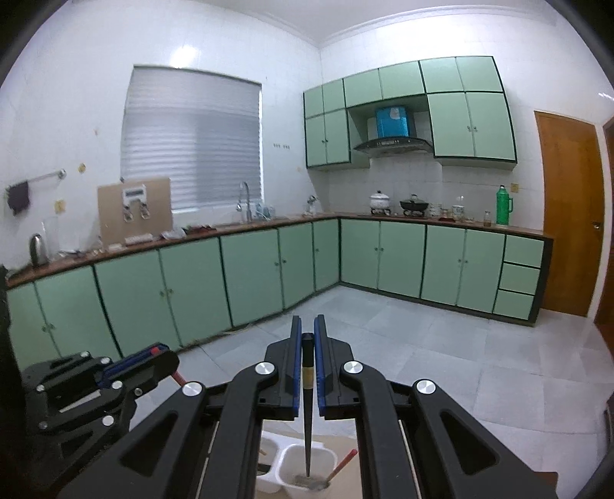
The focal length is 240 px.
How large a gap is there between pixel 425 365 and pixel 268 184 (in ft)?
7.118

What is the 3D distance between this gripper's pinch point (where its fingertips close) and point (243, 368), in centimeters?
135.8

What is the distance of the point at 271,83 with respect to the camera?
2.118 meters

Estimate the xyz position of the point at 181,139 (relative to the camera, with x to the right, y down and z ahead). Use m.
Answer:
(-1.073, -1.045, 1.605)

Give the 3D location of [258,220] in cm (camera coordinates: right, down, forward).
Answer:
(-44.9, -37.9, 212.6)

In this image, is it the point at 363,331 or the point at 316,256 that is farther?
the point at 316,256

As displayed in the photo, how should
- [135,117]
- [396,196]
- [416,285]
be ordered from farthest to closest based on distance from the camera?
[396,196], [416,285], [135,117]

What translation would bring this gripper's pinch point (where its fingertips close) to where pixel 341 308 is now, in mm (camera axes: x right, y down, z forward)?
(305, 385, 1937)

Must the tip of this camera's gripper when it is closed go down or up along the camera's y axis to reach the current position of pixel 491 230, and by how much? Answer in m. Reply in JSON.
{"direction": "up", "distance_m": 0.281}

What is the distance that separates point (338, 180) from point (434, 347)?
92.59 inches

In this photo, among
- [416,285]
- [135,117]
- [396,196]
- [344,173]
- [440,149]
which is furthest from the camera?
[344,173]

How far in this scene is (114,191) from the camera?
1.071 meters

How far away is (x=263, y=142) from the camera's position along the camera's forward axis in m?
2.234

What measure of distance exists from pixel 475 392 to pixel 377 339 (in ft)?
2.643

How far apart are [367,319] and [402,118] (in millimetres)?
1973

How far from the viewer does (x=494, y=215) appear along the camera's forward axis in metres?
1.511

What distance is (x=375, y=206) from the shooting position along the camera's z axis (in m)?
2.342

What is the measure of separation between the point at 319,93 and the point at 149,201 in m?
2.268

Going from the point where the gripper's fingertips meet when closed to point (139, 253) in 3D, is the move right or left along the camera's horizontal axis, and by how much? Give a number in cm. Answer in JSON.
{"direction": "left", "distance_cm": 96.7}

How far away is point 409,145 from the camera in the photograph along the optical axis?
72.27 inches

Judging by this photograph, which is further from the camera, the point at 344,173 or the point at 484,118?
the point at 344,173

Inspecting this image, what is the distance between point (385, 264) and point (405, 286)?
0.934 ft

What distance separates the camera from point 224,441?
0.151ft

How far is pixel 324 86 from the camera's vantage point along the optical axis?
2.234 m

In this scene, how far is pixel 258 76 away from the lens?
77.70 inches

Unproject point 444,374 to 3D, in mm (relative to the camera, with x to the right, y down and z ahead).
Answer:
(800, 654, 1087)
